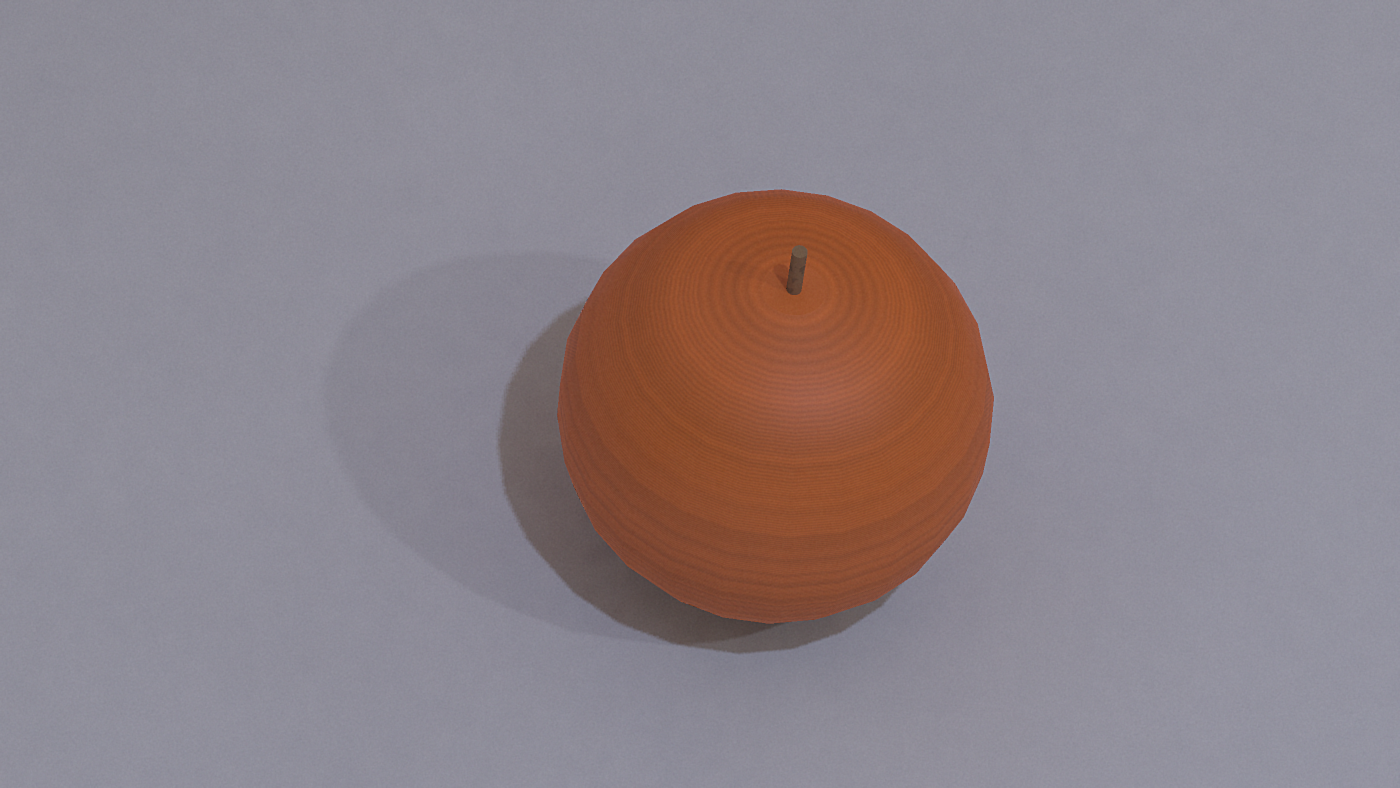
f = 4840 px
1. How distant is pixel column 1396, row 430 from pixel column 654, row 365 in millimetres? Tell me briefly.
roughly 152 millimeters
2. how about pixel column 1310, row 160, is it farther than 1600 millimeters from the camera
True or false?
False
3. How far away does pixel column 1396, row 430 sit from the point where this was shot in millimetres? Tell me briefly.
Roughly 857 millimeters.
4. How far is pixel column 210, row 437 from where the picture was taken in millimetres? Tell me briefly.
836 millimeters, roughly.
5. Find the distance between pixel column 1280, row 501 and the camera. Measure in millimetres. Tell me briefly.
The depth is 846 millimeters.
